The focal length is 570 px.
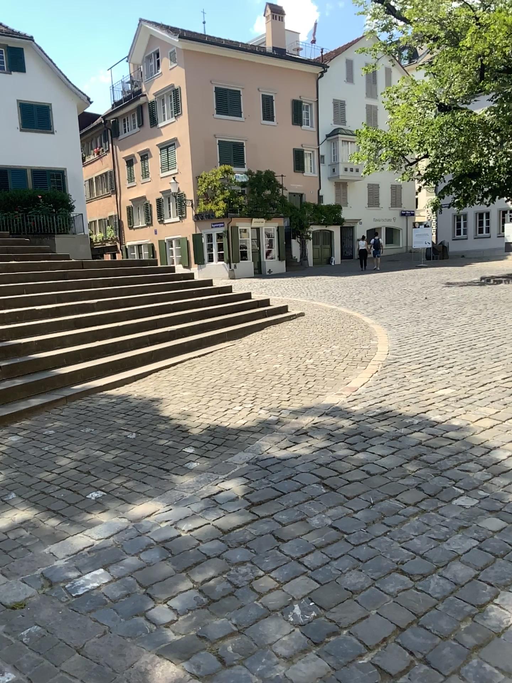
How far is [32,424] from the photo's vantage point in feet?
16.0

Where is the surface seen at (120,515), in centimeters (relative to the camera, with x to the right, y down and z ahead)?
(-79, 100, 327)

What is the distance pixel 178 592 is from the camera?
2.49 meters

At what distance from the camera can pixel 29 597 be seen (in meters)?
2.50

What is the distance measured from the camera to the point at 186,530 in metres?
3.03

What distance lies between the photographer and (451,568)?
101 inches

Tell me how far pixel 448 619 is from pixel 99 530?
5.98 ft

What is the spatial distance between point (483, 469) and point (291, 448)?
1322 mm

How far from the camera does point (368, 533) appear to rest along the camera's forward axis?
2.91 m

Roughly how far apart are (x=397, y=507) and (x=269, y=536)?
768 mm

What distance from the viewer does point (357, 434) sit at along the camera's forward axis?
4.40m

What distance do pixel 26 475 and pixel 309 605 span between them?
7.67 feet

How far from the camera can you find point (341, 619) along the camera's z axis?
7.46ft

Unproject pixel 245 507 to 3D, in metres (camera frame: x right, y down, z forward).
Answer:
(-0.07, 0.96, 3.28)

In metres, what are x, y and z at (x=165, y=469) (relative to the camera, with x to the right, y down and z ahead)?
(-0.63, 0.89, 3.91)

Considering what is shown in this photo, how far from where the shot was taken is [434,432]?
14.2ft
